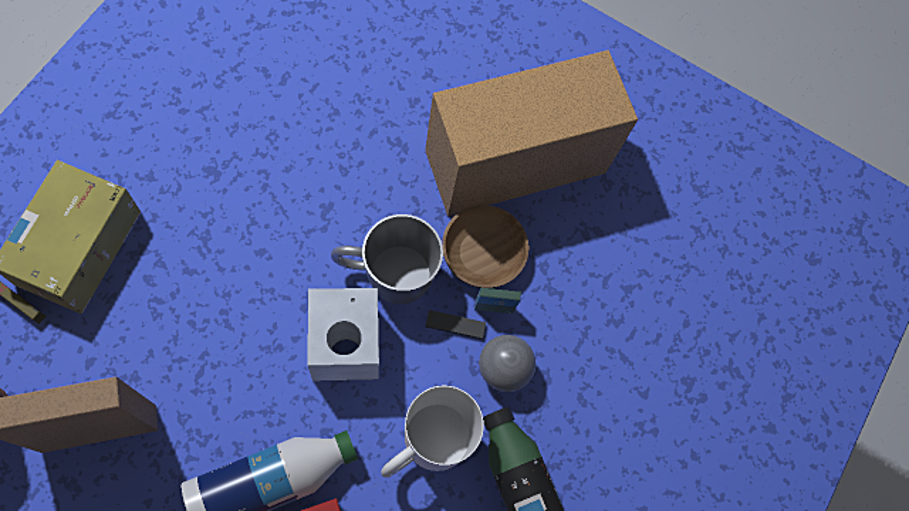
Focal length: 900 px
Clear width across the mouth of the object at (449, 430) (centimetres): 7
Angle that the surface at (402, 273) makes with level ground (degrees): 0
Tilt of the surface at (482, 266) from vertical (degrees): 89
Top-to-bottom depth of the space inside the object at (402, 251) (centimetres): 7
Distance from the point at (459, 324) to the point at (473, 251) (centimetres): 8
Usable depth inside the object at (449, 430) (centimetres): 8
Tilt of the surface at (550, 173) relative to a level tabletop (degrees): 90
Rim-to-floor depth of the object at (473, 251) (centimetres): 2
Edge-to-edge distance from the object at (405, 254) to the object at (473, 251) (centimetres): 1
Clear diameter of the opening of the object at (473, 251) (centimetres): 8
